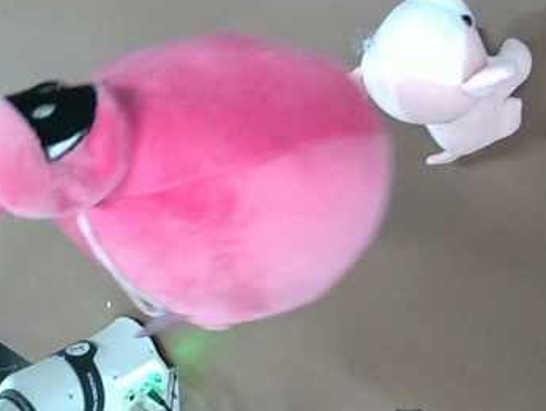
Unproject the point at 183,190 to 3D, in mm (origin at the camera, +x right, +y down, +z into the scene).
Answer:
(-47, -8, 333)

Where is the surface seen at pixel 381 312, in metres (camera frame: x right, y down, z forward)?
(0.136, 0.134, 0.760)

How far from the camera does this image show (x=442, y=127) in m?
0.564

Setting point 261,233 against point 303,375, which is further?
point 303,375

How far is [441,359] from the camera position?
0.716m

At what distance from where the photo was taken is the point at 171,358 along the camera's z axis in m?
1.081

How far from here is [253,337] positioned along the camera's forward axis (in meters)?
0.927

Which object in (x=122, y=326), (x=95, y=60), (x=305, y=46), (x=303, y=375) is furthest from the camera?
(x=122, y=326)

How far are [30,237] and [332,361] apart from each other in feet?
2.555

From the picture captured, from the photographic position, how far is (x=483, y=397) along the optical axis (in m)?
0.689

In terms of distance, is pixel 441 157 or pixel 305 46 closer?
pixel 441 157

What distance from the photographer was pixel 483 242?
649mm

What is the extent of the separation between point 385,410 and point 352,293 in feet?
0.531

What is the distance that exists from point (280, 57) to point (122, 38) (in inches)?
26.51

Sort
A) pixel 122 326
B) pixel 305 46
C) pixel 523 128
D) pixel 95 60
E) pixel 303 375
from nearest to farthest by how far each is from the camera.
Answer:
pixel 523 128, pixel 305 46, pixel 303 375, pixel 95 60, pixel 122 326

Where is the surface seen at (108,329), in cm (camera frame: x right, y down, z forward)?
(-29.2, 22.1, 110.8)

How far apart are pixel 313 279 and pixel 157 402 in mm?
798

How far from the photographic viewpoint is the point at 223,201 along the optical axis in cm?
33.4

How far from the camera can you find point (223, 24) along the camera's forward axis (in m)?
0.829

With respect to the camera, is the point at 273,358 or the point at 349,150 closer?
the point at 349,150

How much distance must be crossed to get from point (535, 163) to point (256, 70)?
36.4 centimetres

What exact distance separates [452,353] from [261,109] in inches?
18.88

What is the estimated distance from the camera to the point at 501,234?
63.3cm
